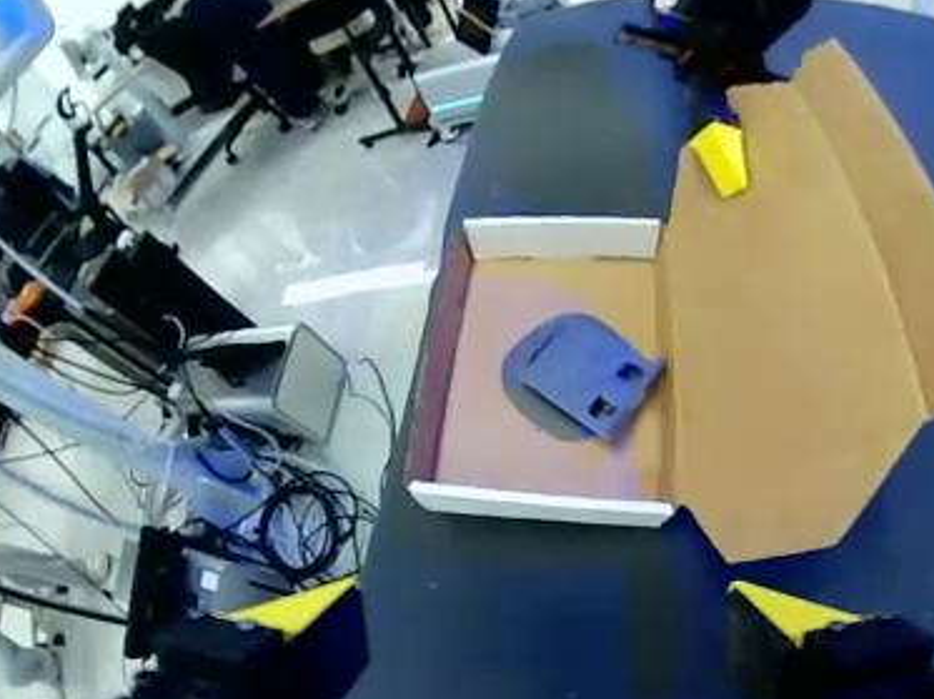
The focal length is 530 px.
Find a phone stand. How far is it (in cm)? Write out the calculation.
Location: (584, 369)
Opposite edges: (541, 429), (611, 328)
Size in the image = sqrt((611 - 541)^2 + (429 - 328)^2) = 123 px
Physical size: about 8.0 cm
Distance from the camera = focal length * physical size / size in the image = 530 * 8.0 / 123 = 34.5 cm
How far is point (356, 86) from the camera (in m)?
2.247
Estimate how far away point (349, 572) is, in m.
1.006
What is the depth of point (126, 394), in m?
1.621
